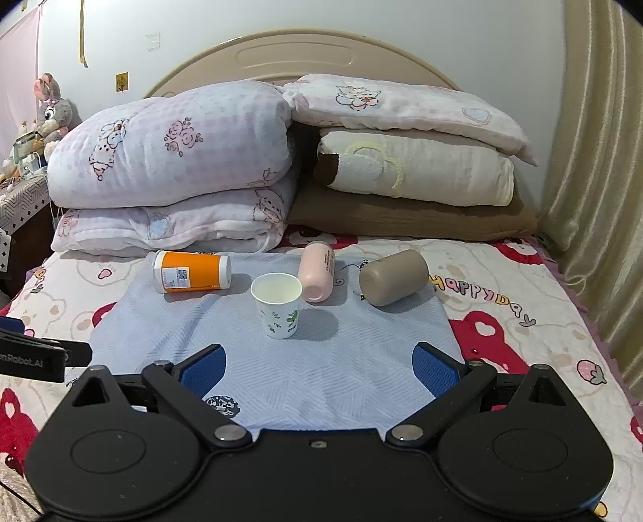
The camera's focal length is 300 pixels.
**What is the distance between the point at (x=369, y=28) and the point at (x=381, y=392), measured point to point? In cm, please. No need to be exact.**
Around 111 centimetres.

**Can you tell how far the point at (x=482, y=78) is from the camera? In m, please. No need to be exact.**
Around 0.81 metres.

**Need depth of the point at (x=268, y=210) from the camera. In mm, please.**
Around 611 millimetres.

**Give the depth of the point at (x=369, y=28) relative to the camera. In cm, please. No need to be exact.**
Around 76 centimetres.

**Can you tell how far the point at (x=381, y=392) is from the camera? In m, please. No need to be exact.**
Around 0.37 metres.

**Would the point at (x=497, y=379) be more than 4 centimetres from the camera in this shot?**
Yep.

